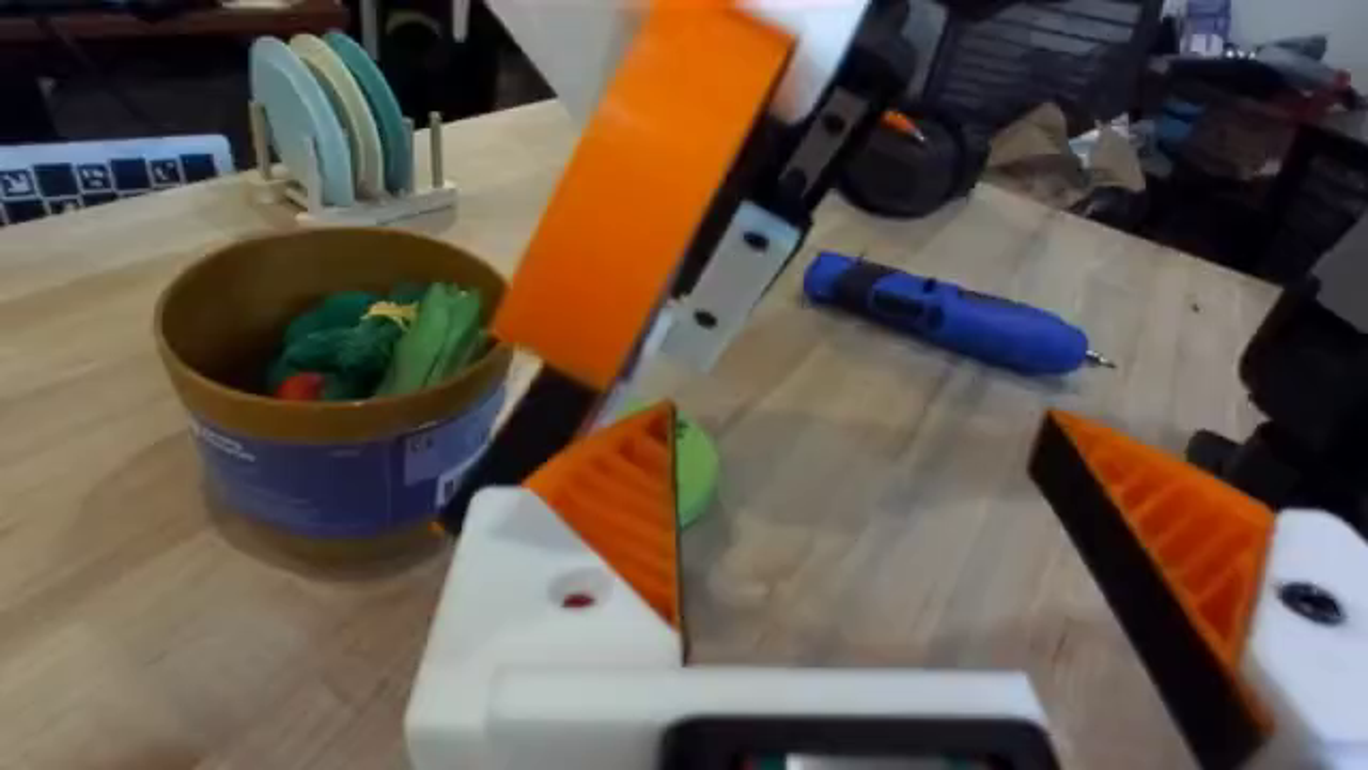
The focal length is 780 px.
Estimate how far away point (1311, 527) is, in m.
0.124
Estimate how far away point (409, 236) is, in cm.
37.6
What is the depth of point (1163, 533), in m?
0.132
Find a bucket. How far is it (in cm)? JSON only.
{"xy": [321, 463], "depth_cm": 28.3}
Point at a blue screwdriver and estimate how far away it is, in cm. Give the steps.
Location: (939, 311)
Opposite edges: (942, 348), (959, 288)
Span in pixels = √((959 - 942)² + (348 - 288)²) = 62 px
Physical span ≈ 4.4 cm
Depth = focal length × physical span / span in pixels = 780 × 4.4 / 62 = 55.4 cm
